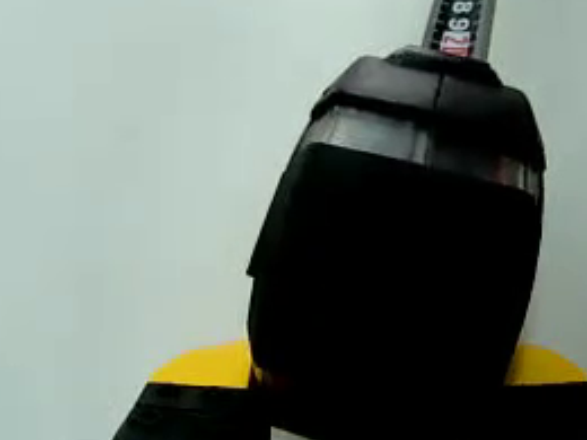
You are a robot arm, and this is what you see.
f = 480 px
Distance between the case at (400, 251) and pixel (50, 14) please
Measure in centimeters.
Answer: 23 centimeters
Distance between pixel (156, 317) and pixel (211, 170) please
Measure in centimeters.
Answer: 6 centimeters
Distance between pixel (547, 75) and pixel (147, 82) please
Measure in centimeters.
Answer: 16 centimeters
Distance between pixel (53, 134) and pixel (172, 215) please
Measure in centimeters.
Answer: 7 centimeters
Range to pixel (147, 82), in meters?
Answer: 0.19 meters
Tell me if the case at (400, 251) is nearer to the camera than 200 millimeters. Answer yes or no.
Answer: Yes
